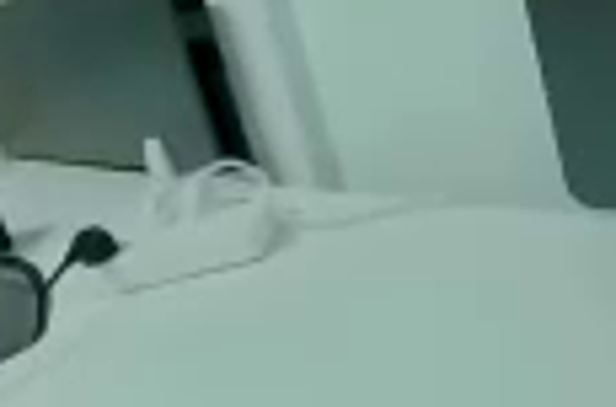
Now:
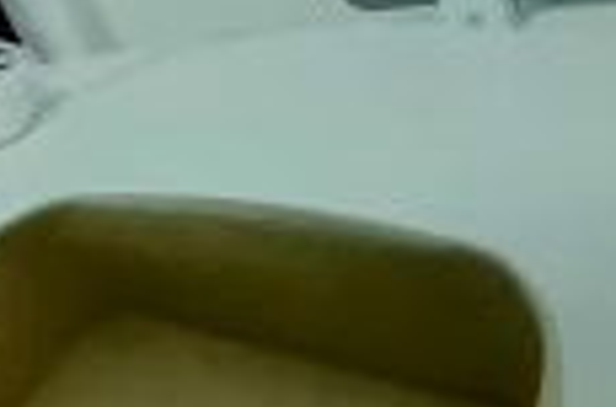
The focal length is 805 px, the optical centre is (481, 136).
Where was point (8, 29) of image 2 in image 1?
[245, 146]
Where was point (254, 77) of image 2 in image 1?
[480, 248]
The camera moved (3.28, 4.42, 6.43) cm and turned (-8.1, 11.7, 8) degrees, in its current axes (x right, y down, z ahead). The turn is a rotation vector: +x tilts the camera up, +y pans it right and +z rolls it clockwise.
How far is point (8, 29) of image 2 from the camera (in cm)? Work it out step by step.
In image 1: (245, 146)
Lens distortion: too large to triangulate
Depth ≈ 75.6 cm
